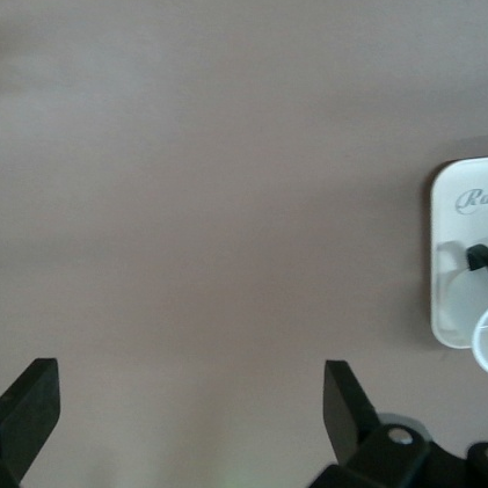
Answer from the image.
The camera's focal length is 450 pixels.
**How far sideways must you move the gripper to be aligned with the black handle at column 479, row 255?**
26.9 centimeters to the right to line up with the black handle at column 479, row 255.

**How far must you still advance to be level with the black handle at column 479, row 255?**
That'd be 28.2 centimeters.

